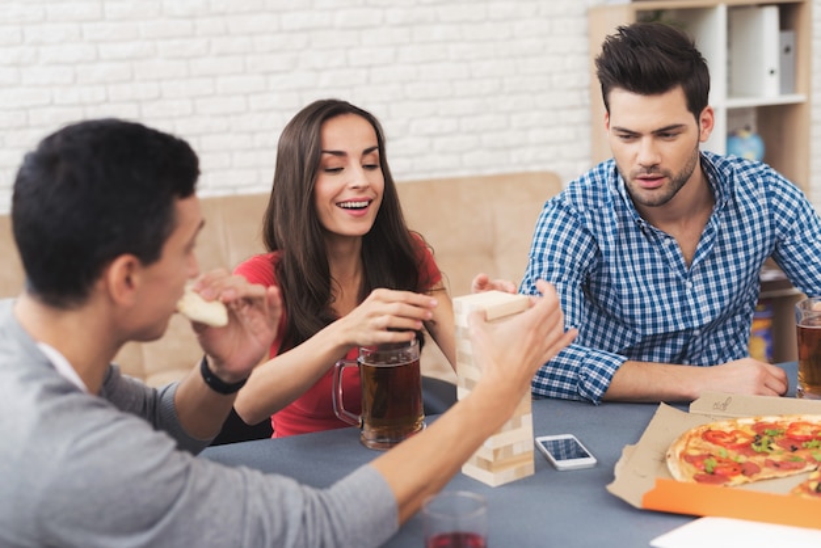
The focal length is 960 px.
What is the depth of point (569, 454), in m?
1.585
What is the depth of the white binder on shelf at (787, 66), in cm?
414.8
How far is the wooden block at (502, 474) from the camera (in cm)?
151.0
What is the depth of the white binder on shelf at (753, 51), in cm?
416.0
